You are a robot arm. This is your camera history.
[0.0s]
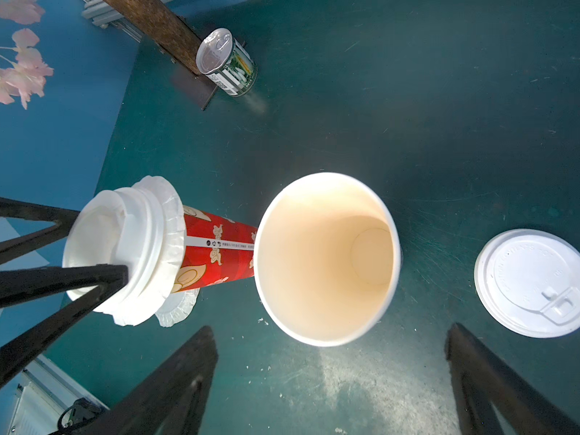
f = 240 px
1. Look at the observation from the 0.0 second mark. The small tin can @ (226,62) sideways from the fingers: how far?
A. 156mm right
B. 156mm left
B
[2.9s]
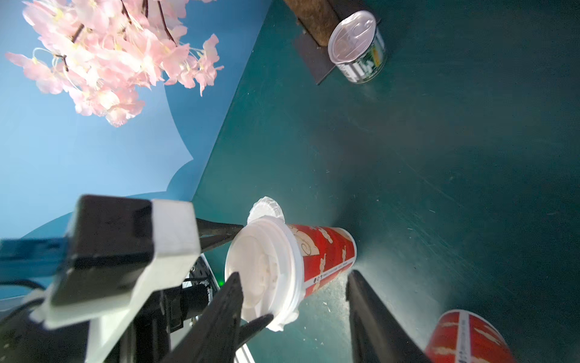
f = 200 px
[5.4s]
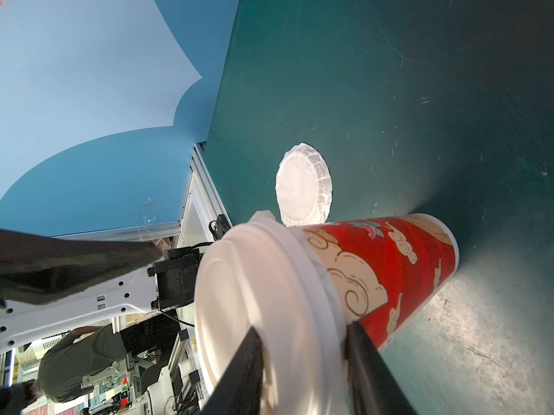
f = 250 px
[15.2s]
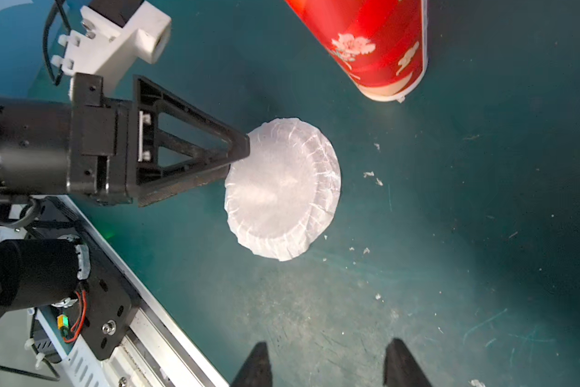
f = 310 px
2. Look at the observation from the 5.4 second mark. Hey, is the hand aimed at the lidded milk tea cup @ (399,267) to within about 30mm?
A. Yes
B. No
B
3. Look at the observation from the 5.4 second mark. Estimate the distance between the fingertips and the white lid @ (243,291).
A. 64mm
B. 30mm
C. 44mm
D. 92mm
B
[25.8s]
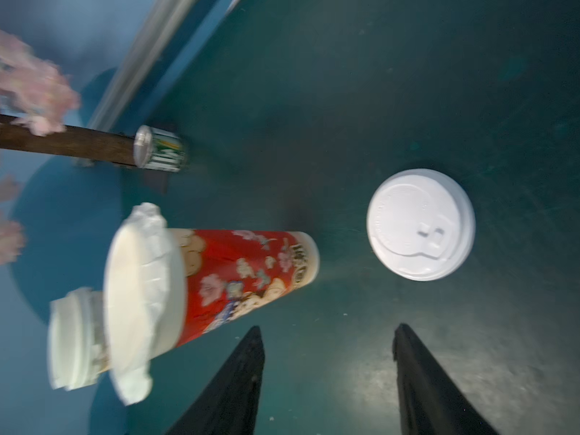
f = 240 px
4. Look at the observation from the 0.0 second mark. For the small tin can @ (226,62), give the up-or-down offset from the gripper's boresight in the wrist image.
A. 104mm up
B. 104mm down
A
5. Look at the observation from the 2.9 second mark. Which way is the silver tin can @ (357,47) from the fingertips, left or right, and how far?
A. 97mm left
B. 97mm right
B
